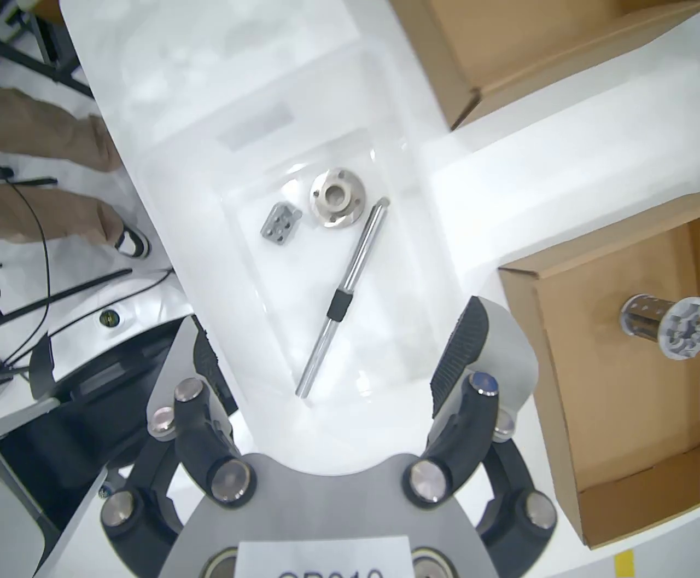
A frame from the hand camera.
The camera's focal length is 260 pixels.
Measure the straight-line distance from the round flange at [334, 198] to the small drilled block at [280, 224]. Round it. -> Approximately 6 cm.
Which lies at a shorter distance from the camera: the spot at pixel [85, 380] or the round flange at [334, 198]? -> It looks like the round flange at [334, 198] is nearer.
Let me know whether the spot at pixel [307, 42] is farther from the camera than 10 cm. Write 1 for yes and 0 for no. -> 1
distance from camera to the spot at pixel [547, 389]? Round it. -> About 24 cm.
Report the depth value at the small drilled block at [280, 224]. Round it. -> Its depth is about 28 cm.
